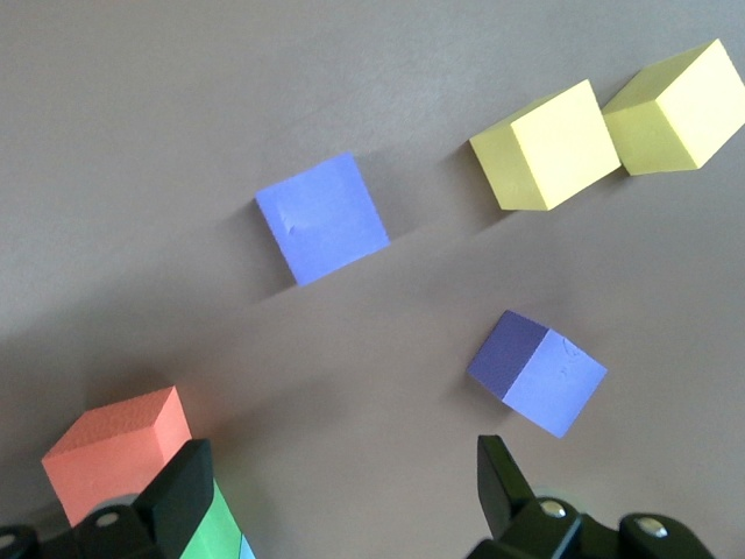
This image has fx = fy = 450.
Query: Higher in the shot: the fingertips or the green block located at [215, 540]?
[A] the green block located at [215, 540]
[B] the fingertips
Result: B
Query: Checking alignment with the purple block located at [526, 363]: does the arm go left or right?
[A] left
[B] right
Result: B
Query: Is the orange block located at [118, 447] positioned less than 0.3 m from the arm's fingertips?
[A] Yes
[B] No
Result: A
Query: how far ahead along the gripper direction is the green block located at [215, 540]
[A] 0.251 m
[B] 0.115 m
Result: B
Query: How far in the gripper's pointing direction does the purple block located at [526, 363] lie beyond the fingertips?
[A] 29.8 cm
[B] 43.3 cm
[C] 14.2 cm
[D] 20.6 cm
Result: C
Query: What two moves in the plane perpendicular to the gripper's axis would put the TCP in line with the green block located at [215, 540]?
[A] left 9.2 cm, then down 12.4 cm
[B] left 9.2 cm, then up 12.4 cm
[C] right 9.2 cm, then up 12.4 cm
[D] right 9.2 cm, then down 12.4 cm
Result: A
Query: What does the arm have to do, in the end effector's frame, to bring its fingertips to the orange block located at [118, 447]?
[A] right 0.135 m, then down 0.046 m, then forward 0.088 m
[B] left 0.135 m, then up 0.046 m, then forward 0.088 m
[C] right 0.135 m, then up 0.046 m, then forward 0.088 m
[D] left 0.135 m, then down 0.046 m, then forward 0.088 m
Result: D
